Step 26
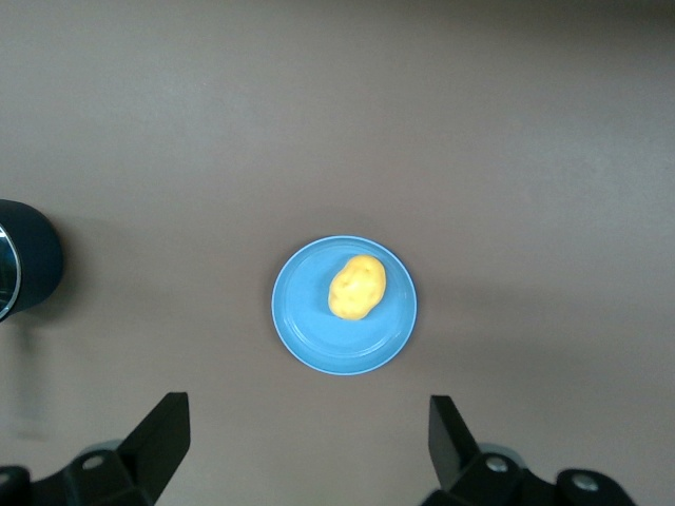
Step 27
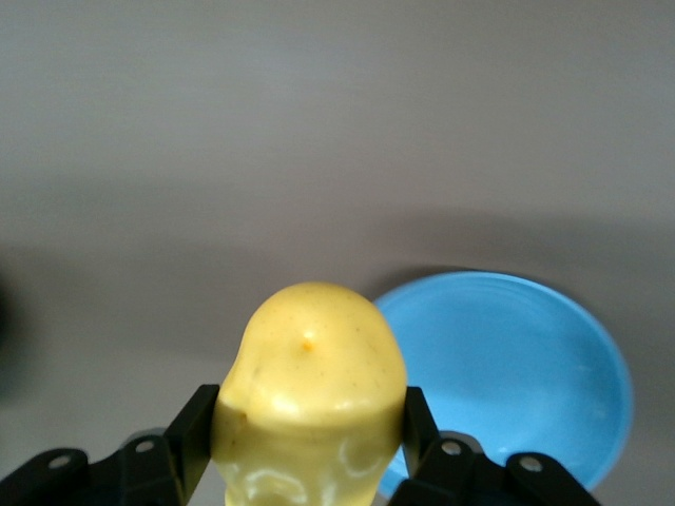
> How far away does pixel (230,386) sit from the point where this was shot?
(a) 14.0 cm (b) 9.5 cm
a
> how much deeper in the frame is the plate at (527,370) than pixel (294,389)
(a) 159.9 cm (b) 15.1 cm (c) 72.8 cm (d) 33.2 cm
b
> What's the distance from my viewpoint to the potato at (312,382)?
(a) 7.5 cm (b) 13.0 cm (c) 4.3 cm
b
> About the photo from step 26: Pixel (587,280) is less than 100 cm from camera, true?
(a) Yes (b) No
a
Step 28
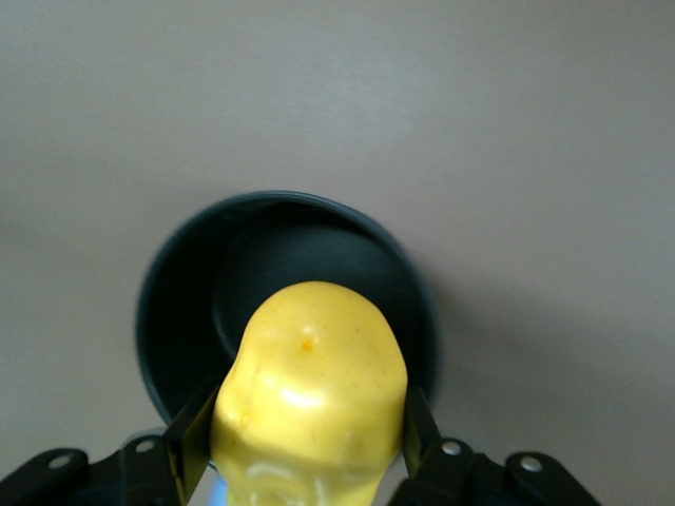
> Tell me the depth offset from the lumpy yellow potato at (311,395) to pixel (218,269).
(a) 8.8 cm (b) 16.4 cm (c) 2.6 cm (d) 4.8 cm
b
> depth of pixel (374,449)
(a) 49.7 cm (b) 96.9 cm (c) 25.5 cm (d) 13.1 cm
d
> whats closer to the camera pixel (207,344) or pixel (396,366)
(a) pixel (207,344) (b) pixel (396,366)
b
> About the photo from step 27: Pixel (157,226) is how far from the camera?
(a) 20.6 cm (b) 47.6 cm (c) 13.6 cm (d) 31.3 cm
d
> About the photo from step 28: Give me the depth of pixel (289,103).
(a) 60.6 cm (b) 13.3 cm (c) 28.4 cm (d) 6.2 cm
c
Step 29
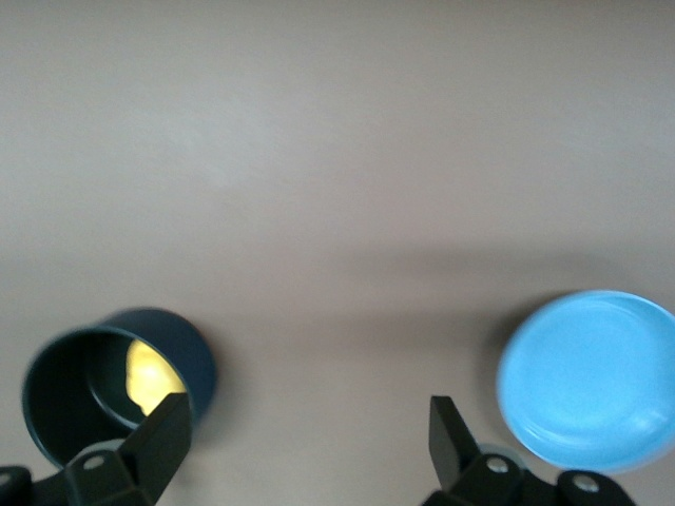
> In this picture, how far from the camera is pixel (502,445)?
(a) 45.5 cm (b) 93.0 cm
a
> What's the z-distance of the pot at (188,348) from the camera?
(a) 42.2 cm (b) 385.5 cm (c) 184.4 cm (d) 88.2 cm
a
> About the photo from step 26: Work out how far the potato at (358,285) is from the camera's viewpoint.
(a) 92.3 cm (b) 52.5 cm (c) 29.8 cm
b
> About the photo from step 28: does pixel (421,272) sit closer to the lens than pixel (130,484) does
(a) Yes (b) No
b
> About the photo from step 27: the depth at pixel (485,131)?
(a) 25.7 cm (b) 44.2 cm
a
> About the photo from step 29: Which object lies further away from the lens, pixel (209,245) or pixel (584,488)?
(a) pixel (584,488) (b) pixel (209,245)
b
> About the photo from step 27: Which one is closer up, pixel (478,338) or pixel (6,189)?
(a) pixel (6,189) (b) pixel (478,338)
b
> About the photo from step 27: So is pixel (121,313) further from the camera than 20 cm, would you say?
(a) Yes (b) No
a
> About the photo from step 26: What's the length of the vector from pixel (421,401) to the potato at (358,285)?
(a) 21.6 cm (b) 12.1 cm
a
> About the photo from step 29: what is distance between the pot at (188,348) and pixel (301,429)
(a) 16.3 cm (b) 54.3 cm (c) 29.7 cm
a
